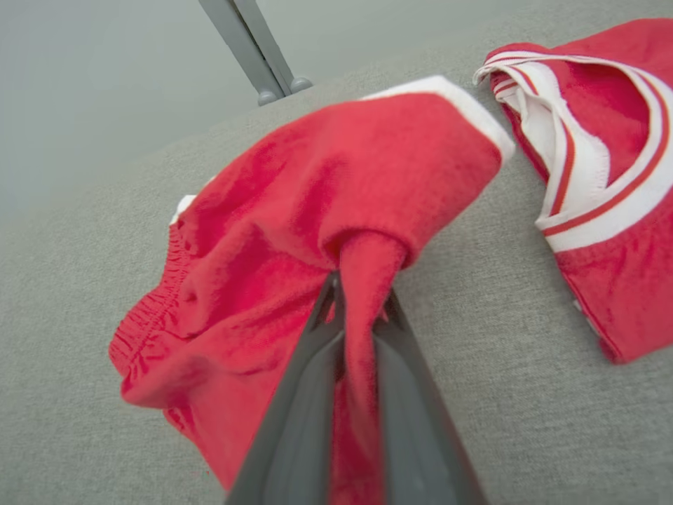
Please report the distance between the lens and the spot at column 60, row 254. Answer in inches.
That's 13.2 inches.
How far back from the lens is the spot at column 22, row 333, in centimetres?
About 29.2 centimetres.
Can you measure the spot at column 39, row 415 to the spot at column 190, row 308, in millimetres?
Close to 192 millimetres.
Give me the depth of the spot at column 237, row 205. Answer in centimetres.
Around 14.0 centimetres.
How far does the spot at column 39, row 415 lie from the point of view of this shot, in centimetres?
That's 23.6 centimetres.
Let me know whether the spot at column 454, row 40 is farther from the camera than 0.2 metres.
yes
